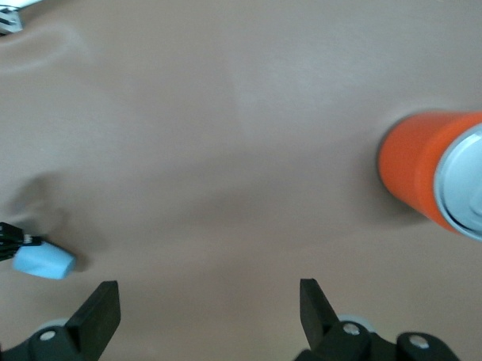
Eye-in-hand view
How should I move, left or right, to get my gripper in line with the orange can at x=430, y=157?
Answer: right
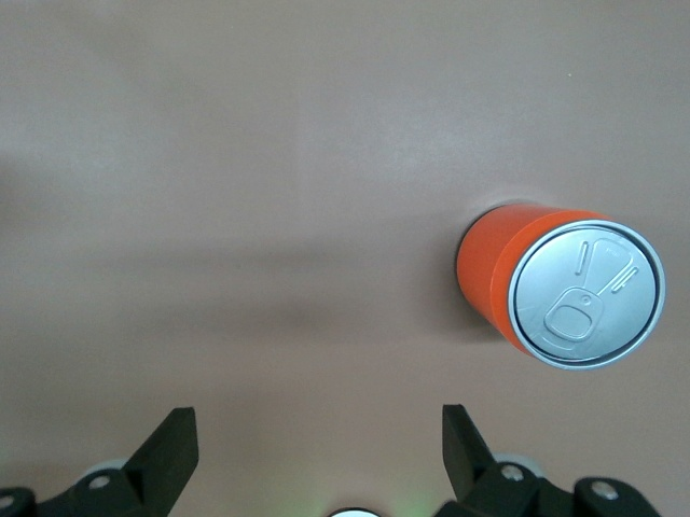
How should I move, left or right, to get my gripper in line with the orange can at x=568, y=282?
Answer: right
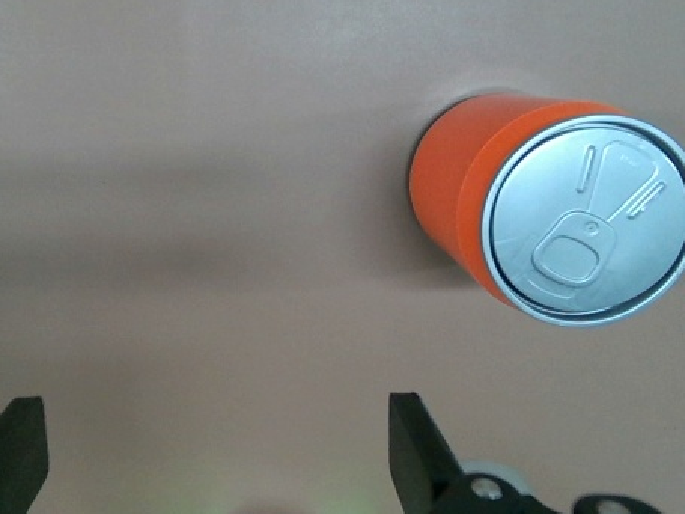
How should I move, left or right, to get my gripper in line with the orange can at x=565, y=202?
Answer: right
